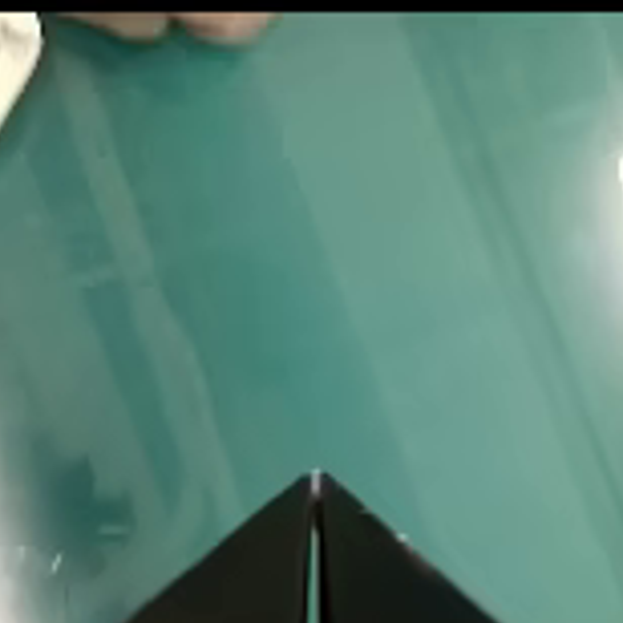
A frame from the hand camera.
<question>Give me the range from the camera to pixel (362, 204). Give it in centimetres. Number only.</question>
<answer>51.9</answer>
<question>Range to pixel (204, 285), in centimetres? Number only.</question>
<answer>49.3</answer>
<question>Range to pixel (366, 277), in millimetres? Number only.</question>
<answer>513</answer>
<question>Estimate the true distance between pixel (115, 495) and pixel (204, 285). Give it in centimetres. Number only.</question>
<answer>11.3</answer>
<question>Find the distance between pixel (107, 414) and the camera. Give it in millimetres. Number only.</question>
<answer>472</answer>
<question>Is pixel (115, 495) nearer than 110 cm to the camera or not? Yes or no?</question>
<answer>Yes.</answer>
